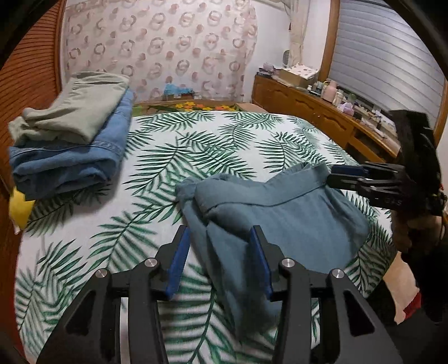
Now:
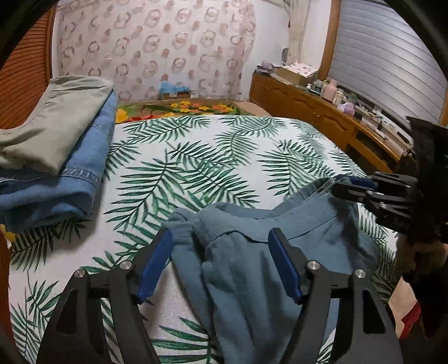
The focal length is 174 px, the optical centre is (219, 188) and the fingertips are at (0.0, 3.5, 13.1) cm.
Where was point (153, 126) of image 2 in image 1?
[164, 119]
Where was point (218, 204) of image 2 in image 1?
[221, 175]
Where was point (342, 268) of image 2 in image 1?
[331, 229]
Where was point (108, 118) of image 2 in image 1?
[127, 108]
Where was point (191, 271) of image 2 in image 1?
[198, 221]
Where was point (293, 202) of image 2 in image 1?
[283, 175]
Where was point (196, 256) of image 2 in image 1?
[203, 210]
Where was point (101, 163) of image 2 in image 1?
[123, 141]
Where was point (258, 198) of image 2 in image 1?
[256, 174]
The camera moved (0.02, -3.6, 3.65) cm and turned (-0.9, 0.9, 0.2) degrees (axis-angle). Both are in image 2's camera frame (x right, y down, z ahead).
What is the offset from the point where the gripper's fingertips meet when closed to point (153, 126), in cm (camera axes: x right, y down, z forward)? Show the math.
Match in image 1: (164, 119)
Lens distortion: too large to triangulate
Depth ≈ 29.7 cm
Right of the camera ≈ -12.4 cm
Down from the camera ≈ -11.7 cm
From the fingertips = (right, down, depth) − fingertips = (-12.4, -11.7, 29.7) − (0.0, 3.5, 13.1) = (-12.4, -15.2, 16.6) cm
Would closing now pinch that exact spot? no
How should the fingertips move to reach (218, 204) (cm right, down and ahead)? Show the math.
Match in image 1: (221, 175)
Lens distortion: small
With the camera's turn undone = (221, 175) rotated by (0.9, -0.9, -0.2) degrees = (218, 172)
Parallax in y = 172 − 204 = -32 px
Pixels from centre = 172 − 188 = -16 px
Depth = (focal length × move down − pixels from centre × move ahead) ÷ parallax = (174 × (-3.6) − (-16) × 3.65) ÷ (-32) = (-626.4 − (-58.4)) ÷ (-32) = -568 ÷ (-32) = 17.8 cm
Right of the camera = (x − centre x) × depth ÷ focal length = (218 − 219) × 17.8 ÷ 174 = -0.1 cm
Down from the camera = (y − centre y) × depth ÷ focal length = (204 − 188) × 17.8 ÷ 174 = 1.6 cm
From the fingertips = (right, down, depth) − fingertips = (-0.1, 1.6, 17.8) − (0.0, 3.5, 13.1) = (-0.1, -1.9, 4.7) cm
Would closing now pinch that exact spot? no
